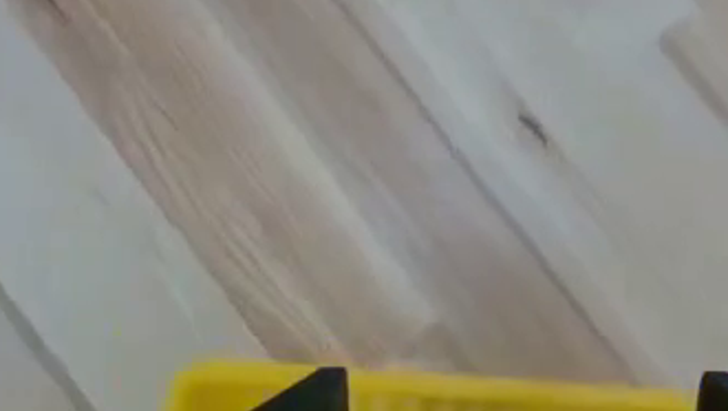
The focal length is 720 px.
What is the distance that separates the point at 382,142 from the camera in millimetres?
214

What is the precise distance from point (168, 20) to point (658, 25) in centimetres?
15.1

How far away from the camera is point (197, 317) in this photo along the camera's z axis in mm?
200

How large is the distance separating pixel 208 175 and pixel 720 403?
154mm

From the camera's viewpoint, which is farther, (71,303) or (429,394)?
(71,303)

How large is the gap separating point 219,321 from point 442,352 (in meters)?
0.062

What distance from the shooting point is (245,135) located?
0.213 meters

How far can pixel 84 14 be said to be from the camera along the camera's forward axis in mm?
219

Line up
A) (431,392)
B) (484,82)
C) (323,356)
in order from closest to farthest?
(431,392) → (323,356) → (484,82)

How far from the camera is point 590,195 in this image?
0.213 m

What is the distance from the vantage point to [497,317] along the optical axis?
0.665ft

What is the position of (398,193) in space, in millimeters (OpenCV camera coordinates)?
(10, -3, 211)

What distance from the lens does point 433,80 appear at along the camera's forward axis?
0.220 m

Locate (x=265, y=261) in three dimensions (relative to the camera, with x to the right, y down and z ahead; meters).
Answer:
(-0.027, 0.016, 0.204)

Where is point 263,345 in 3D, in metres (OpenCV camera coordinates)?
(-0.027, 0.039, 0.198)

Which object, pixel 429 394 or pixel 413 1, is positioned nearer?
pixel 429 394

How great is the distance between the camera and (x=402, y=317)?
202 mm

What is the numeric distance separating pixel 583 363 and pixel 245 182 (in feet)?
0.361

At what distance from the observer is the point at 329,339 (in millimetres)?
200

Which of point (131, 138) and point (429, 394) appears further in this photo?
point (131, 138)

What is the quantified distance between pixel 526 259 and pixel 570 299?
0.058ft

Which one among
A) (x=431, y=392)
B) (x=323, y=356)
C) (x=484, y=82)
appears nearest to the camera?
(x=431, y=392)
